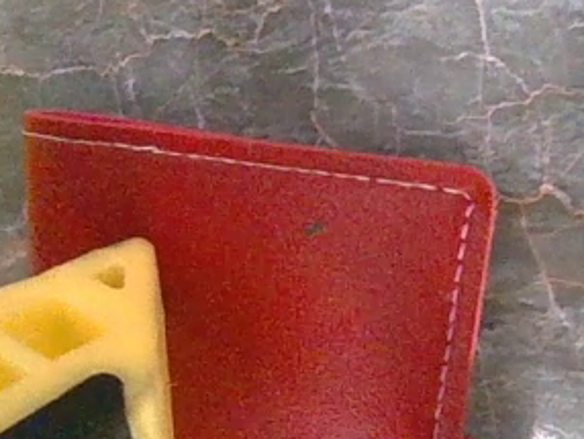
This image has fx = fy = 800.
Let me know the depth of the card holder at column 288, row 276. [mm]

About 118 mm.

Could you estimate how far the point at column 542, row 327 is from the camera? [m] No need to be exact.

About 0.12 m.

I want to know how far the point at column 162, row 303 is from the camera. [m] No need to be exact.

About 0.13 m.

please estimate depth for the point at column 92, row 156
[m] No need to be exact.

About 0.13 m.

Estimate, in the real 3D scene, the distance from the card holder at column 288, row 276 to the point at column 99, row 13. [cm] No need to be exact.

About 6 cm.

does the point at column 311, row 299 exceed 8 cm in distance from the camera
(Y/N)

Y.

